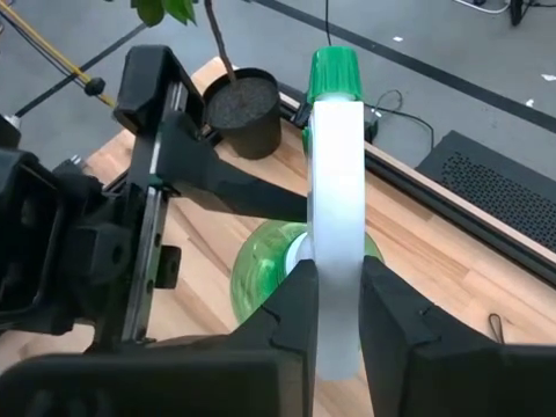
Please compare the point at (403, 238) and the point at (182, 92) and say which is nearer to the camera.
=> The point at (182, 92)
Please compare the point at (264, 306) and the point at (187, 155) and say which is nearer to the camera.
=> The point at (264, 306)
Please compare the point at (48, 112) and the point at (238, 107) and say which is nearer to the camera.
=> The point at (238, 107)
